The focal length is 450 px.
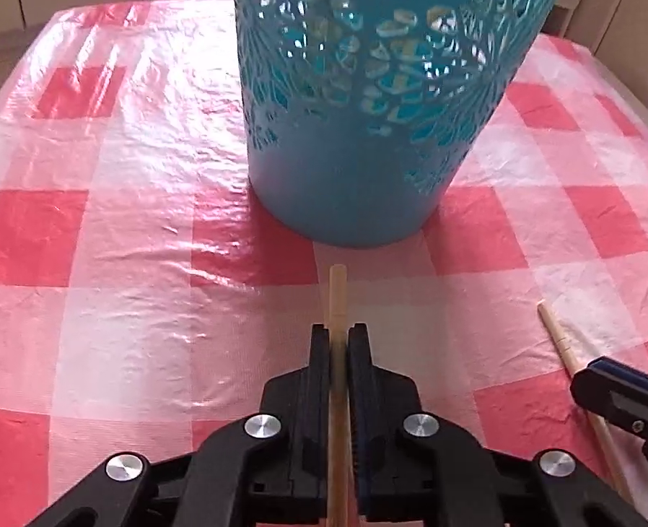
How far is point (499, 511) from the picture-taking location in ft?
0.19

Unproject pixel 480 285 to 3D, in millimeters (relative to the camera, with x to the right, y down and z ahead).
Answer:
(75, 11, 203)

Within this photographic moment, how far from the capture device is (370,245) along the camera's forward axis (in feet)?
0.67

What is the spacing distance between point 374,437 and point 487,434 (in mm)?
104

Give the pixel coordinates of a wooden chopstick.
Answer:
[335, 304]

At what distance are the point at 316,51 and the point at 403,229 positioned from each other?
0.332 ft

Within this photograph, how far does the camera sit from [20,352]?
0.484 ft

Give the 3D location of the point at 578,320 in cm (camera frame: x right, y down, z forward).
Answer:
(12.8, 3.1, 19.7)

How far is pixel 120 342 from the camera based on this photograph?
16.1 cm

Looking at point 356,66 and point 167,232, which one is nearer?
point 356,66

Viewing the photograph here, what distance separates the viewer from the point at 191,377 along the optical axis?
0.522ft

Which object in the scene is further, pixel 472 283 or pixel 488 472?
pixel 472 283

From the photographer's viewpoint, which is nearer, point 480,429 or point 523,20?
point 523,20

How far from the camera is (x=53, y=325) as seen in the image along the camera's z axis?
0.16 m

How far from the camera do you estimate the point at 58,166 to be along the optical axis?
0.20m

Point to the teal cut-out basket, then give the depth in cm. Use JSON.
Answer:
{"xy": [392, 44], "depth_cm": 11.3}

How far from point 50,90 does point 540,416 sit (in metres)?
0.33

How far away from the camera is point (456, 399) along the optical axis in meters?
0.17

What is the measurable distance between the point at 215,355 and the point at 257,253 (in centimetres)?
5.2
